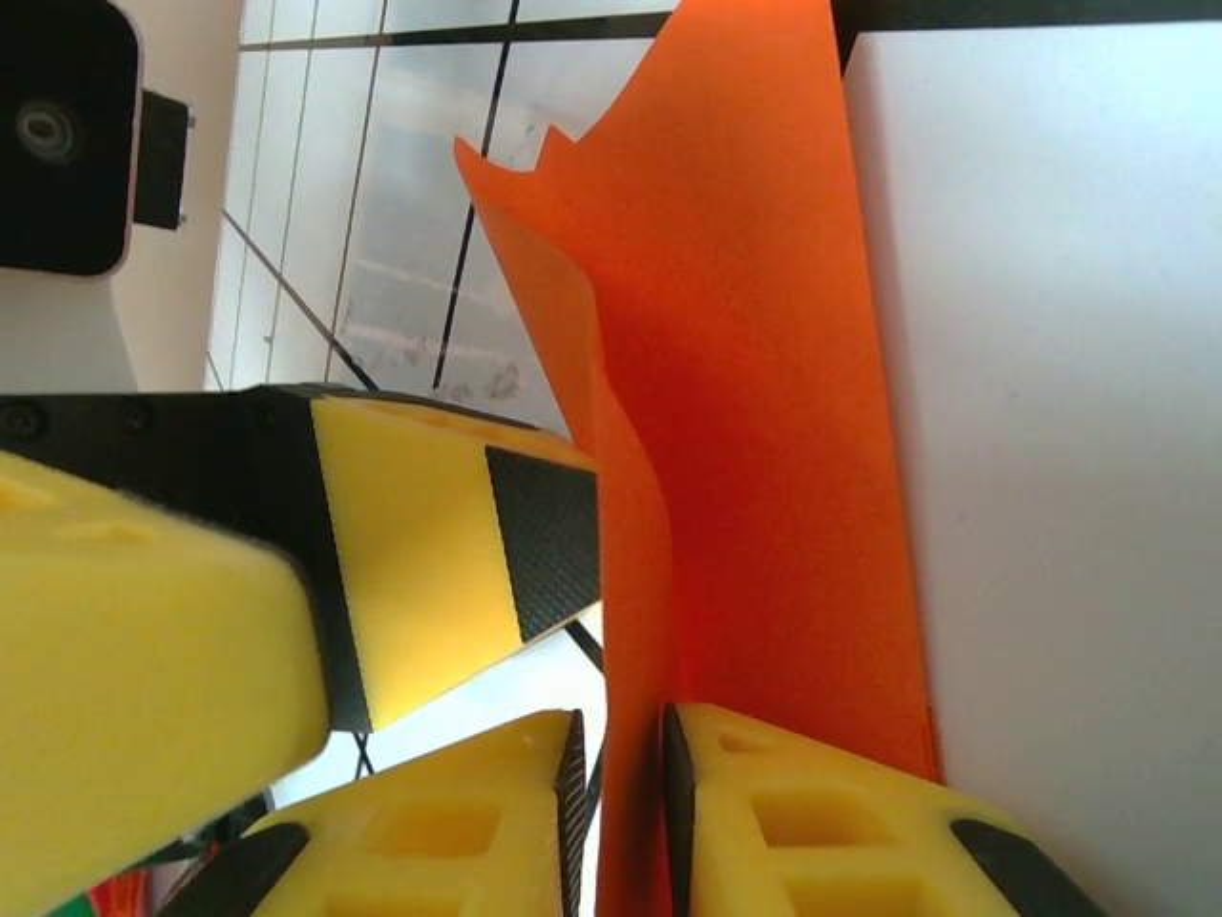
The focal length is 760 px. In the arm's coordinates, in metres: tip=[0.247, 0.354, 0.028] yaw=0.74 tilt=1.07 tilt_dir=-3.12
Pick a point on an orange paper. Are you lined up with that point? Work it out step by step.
Orange paper: at (680, 249)
Spot straight below the gripper: (627, 745)
Gap right in the image ≈ 0.000 m
Gap up in the image ≈ 0.068 m
Image right, in the arm's axes = (cos(yaw), sin(yaw)) = (cos(0.74), sin(0.74)) = (0.738, 0.674)
Image up, in the arm's axes = (-sin(yaw), cos(yaw)) = (-0.674, 0.738)
Move = gap right × image right + gap up × image up = 0.000 × (0.738, 0.674) + 0.068 × (-0.674, 0.738) = (-0.046, 0.050) m
New position = tip + move = (0.247, 0.354) + (-0.046, 0.050) = (0.201, 0.404) m
Distance to move = √((-0.046)² + 0.050²) = 0.068 m
Lined up (within 0.02 m)? 0.068 ≥ 0.02, so no
